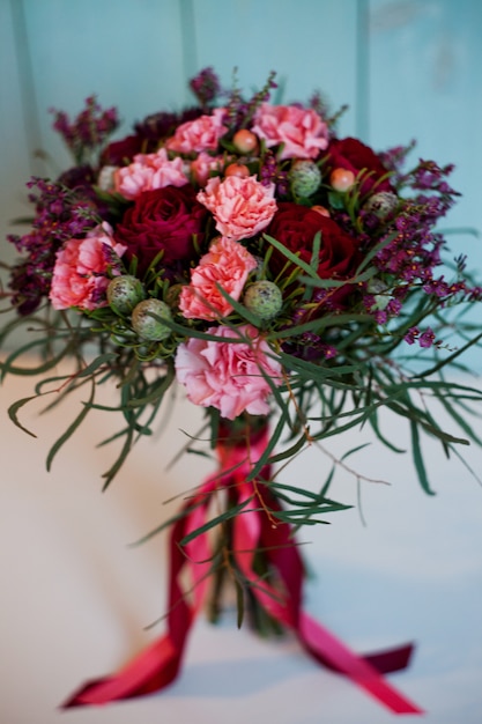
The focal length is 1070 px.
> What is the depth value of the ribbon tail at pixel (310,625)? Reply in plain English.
That's 808 millimeters.
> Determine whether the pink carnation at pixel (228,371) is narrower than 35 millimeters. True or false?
False
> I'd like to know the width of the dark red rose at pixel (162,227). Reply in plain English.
Probably around 54 millimeters.
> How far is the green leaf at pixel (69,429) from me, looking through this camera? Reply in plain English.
662 millimeters from the camera.
